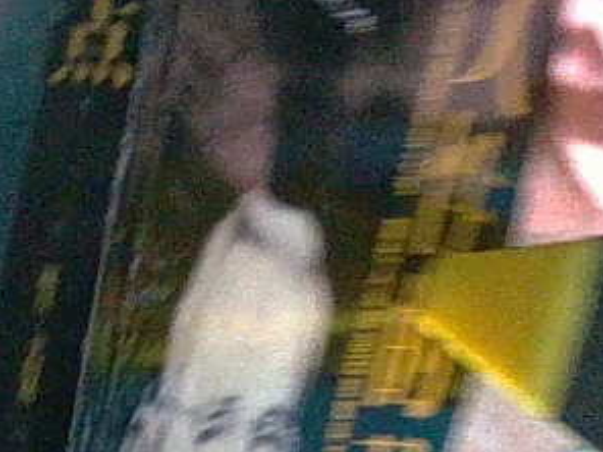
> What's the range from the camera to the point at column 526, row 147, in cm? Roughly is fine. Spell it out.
twenty-one centimetres
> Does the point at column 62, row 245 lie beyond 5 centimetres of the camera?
yes
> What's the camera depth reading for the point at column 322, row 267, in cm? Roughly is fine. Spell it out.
fifteen centimetres
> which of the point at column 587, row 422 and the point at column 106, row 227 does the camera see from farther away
the point at column 587, row 422
